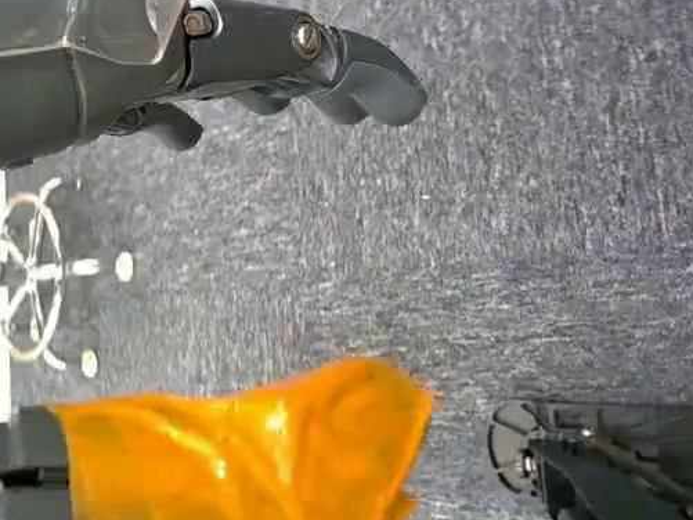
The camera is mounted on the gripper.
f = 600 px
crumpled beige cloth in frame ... 0
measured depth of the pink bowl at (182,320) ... not in view
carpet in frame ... 1
